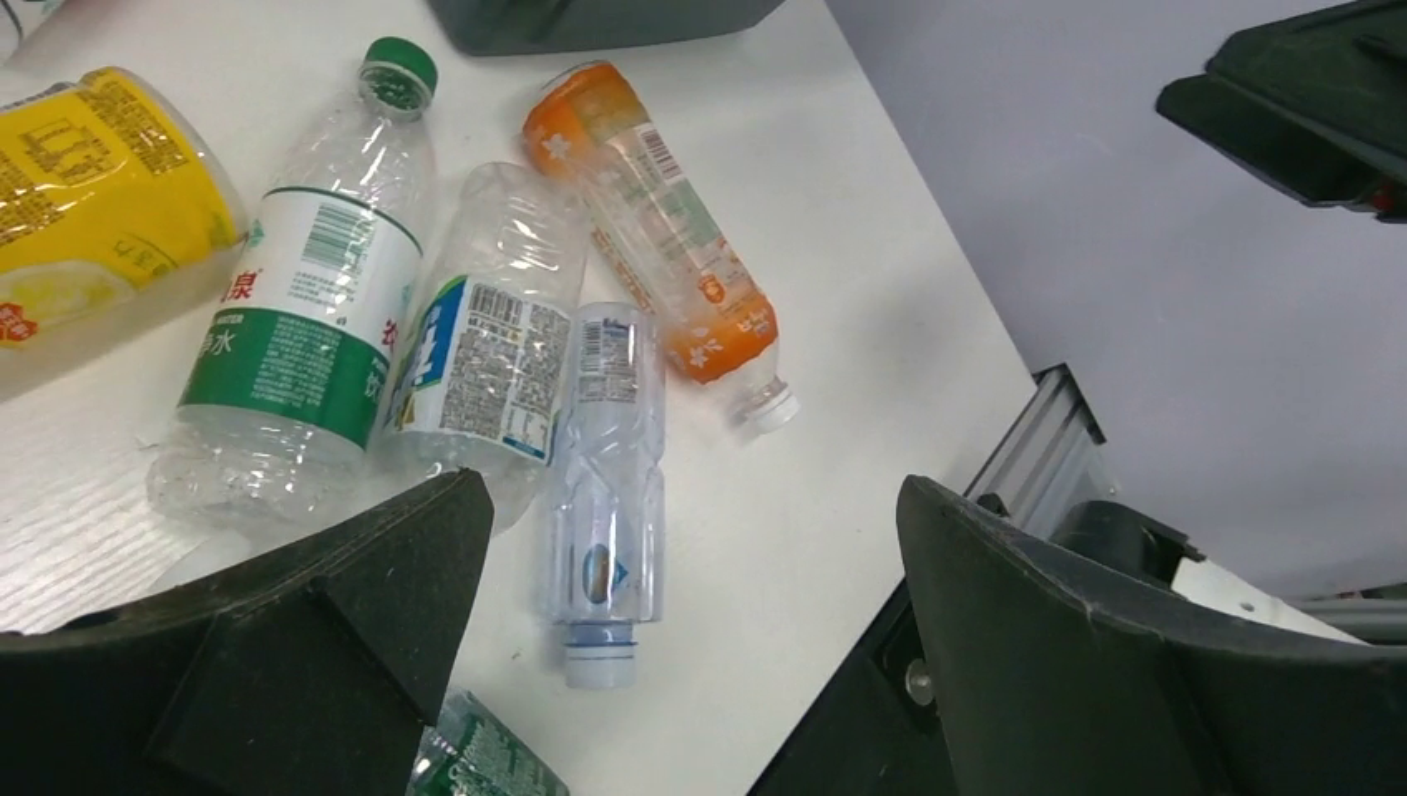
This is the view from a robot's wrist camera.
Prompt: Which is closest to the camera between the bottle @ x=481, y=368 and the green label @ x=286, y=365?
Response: green label

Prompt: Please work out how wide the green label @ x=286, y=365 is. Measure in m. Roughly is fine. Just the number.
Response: 0.04

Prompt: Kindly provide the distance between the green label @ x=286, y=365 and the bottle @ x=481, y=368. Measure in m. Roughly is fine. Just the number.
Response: 0.07

